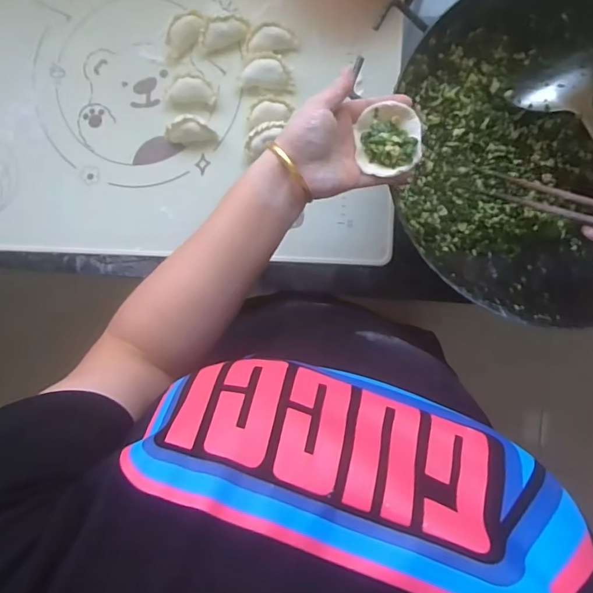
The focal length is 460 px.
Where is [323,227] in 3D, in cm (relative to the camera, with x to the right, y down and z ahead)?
(3.2, -8.3, 54.7)

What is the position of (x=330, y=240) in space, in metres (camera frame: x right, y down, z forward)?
(0.041, -0.067, 0.547)

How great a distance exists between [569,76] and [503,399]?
0.567 meters

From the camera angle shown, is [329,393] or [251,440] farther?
[329,393]

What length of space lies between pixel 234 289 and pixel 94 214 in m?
0.309

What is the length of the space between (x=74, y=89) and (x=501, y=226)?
541 millimetres

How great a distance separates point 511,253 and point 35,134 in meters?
0.603

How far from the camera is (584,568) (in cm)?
22.2

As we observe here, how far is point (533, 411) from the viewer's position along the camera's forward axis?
81.3 cm

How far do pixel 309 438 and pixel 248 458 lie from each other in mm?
33

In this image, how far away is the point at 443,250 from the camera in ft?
1.654

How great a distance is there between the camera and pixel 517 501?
0.769 feet

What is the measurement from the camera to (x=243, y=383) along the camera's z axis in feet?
0.849

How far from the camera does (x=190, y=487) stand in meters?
0.207

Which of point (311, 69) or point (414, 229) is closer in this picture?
point (414, 229)

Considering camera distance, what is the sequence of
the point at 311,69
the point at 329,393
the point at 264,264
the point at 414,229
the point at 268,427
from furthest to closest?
the point at 311,69 → the point at 414,229 → the point at 264,264 → the point at 329,393 → the point at 268,427

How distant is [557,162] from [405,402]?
15.13 inches

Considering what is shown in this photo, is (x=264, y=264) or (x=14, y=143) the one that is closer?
(x=264, y=264)

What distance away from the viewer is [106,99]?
573 millimetres

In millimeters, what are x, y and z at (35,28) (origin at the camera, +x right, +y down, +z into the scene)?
(-332, -341, 581)

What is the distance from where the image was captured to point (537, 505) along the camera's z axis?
0.780 feet

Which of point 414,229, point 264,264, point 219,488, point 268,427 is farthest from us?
point 414,229

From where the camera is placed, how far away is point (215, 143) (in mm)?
550
